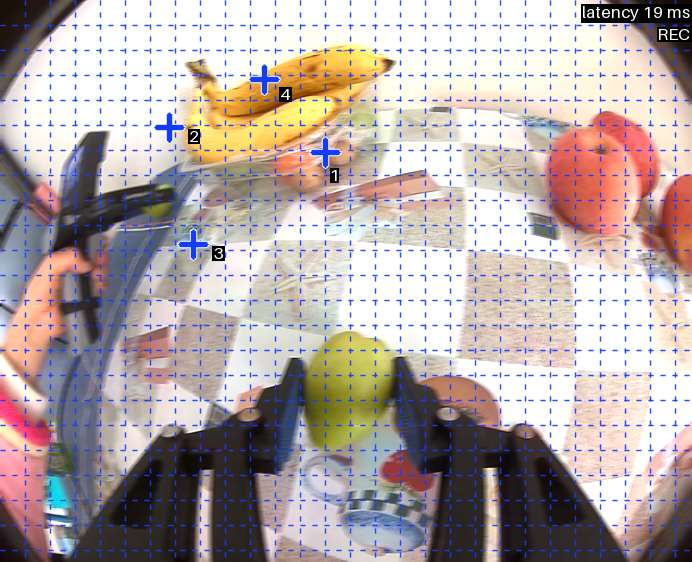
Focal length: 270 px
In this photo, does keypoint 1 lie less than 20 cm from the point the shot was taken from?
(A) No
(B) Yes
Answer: B
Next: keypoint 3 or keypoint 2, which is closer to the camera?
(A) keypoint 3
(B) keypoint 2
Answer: A
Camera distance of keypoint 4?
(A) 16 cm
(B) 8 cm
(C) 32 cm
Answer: A
